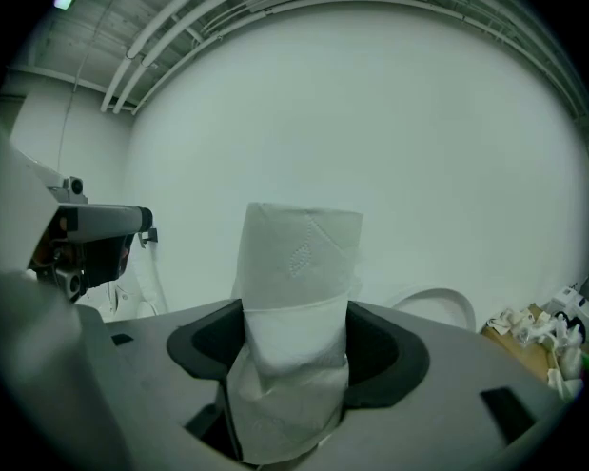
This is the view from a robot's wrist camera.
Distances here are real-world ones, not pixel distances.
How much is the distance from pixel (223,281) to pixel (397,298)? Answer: Around 0.722 metres.
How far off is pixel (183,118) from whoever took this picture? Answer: Around 0.614 metres.
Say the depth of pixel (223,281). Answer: Around 0.621 metres.
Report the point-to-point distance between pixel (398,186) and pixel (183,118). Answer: Around 1.214 metres.
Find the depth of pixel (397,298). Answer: Around 0.415 metres.
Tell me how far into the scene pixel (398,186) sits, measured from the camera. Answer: Around 0.385 metres.
